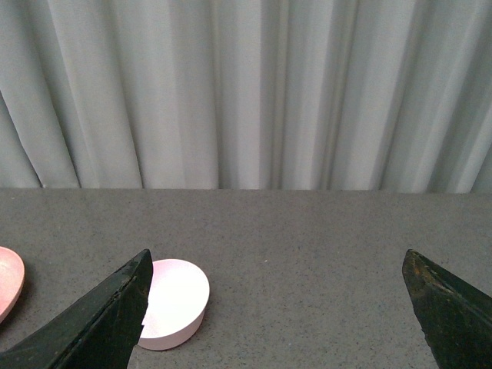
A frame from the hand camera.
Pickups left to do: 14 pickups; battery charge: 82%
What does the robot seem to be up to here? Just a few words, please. Possibly approaching a round object
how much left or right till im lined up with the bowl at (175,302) left by 10.9 cm
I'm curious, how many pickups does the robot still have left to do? The robot still has 14 pickups left to do.
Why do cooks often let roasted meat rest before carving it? Resting helps the meat hold on to more of its juices when it is cut.
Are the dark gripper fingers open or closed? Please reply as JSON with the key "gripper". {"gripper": "open"}
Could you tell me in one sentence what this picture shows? Two dark gripper fingers reach over a speckled grey surface holding a pale pink round object, with part of a salmon-pink one at the left edge and a plain grey panelled backdrop behind.
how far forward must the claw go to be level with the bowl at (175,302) 21.6 cm
